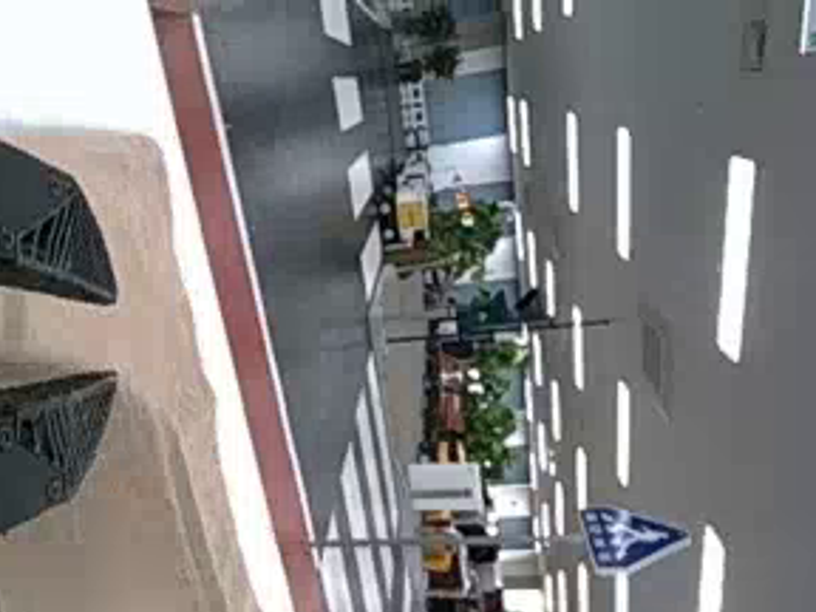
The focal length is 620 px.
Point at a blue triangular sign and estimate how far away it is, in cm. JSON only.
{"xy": [630, 542], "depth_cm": 307.6}
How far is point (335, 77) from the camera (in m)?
6.354
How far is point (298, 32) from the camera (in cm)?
489.4
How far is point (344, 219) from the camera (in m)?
6.103
